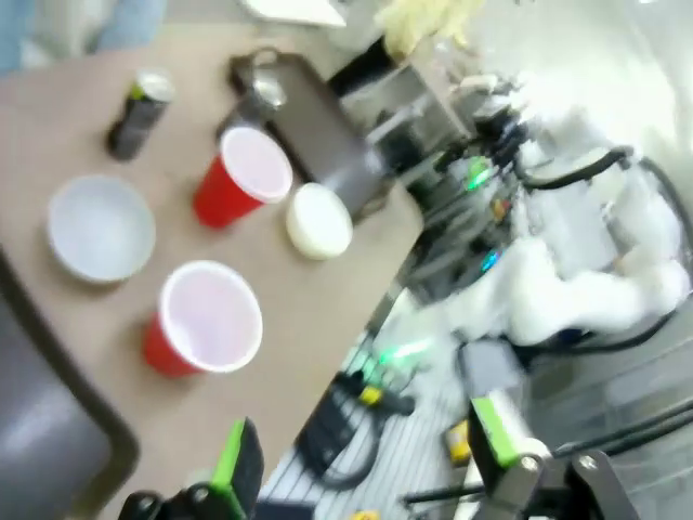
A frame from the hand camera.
> Which sits closer to the camera, the spot at (67,351) or the spot at (136,50), in this frame?
[1] the spot at (67,351)
[2] the spot at (136,50)
[1] the spot at (67,351)
> Estimate the camera's range to the spot at (26,108).
[1] 192 millimetres
[2] 306 millimetres
[2] 306 millimetres
> If I drew a straight line from the spot at (428,399) to the spot at (26,108), how long would it be?
[1] 502 millimetres
[2] 961 millimetres
[3] 1841 millimetres
[4] 3527 millimetres
[2] 961 millimetres
> Which has the larger distance to the camera, the spot at (425,481) or the spot at (651,137)?
[1] the spot at (651,137)
[2] the spot at (425,481)
[1] the spot at (651,137)
> How much distance separates the camera from the spot at (428,399)?
[1] 909 millimetres
[2] 1717 millimetres
[1] 909 millimetres
